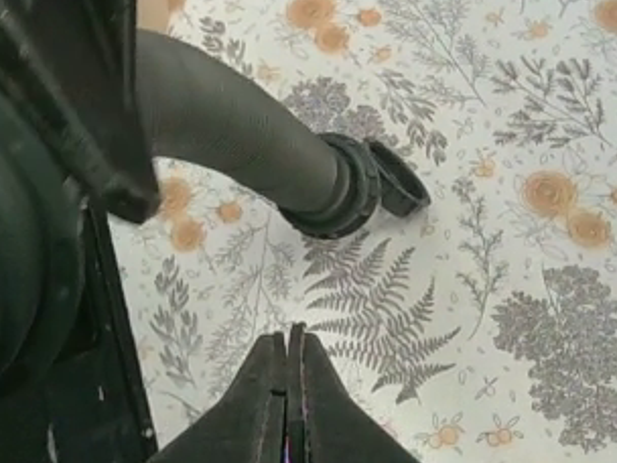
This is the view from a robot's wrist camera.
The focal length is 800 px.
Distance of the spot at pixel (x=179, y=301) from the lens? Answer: Estimated at 62.1 centimetres.
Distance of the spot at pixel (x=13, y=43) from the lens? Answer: Estimated at 11.7 centimetres.
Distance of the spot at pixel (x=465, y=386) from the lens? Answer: Estimated at 55.0 centimetres.
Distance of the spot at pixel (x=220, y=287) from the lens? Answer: Estimated at 62.0 centimetres.
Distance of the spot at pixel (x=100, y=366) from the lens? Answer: Estimated at 61.0 centimetres.
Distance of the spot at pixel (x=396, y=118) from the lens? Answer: Estimated at 66.2 centimetres.
